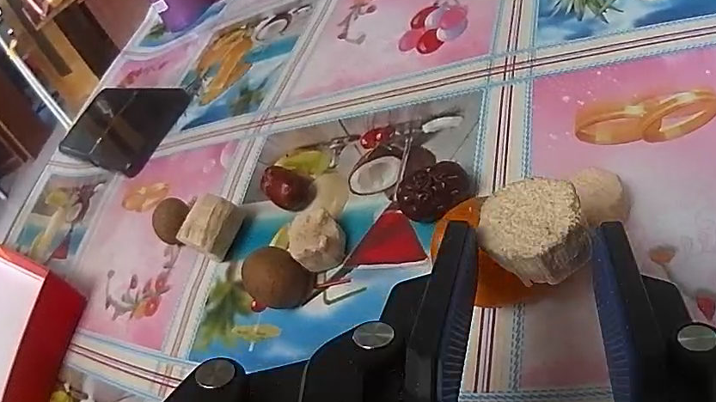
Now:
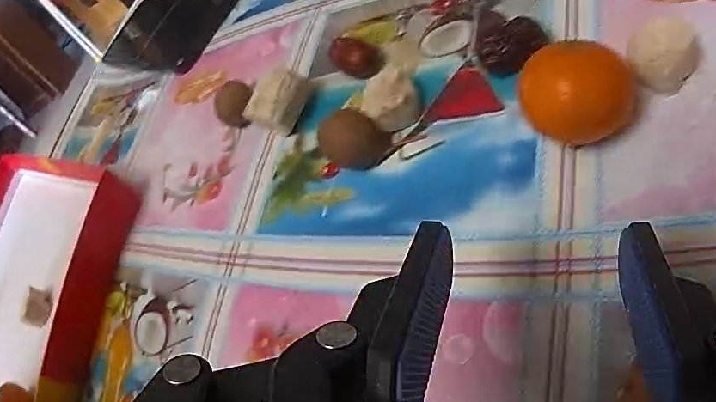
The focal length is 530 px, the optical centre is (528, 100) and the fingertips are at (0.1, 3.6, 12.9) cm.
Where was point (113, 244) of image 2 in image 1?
[57, 343]
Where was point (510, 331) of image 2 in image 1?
out of view
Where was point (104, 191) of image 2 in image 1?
[50, 289]
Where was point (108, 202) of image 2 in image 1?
[53, 300]
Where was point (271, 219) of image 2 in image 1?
[201, 347]
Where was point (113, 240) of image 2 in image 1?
[57, 339]
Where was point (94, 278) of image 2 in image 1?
[39, 373]
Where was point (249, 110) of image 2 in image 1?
[182, 234]
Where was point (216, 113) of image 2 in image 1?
[154, 230]
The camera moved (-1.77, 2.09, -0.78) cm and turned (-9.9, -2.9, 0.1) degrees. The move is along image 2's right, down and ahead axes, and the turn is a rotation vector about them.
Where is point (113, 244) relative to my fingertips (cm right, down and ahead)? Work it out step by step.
Same point in image 1: (57, 343)
Lens distortion: too large to triangulate
Depth by eye: about 22.0 cm
Right of the camera: about -23.2 cm
Down from the camera: about 8.0 cm
From the fingertips = (right, down, depth) - fingertips = (-23.2, 8.0, 22.0) - (0.1, 3.6, 12.9) = (-23.3, 4.4, 9.1) cm
Is that point where the fingertips would close? no
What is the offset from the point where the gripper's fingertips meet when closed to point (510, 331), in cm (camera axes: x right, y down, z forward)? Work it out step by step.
Same point in image 1: out of view, so can't triangulate
Depth by eye: about 14.3 cm
Right of the camera: about -0.5 cm
Down from the camera: about 6.7 cm
From the fingertips = (right, down, depth) - fingertips = (-0.5, 6.7, 14.3) - (0.1, 3.6, 12.9) = (-0.6, 3.1, 1.4) cm
Is that point where the fingertips would close? no
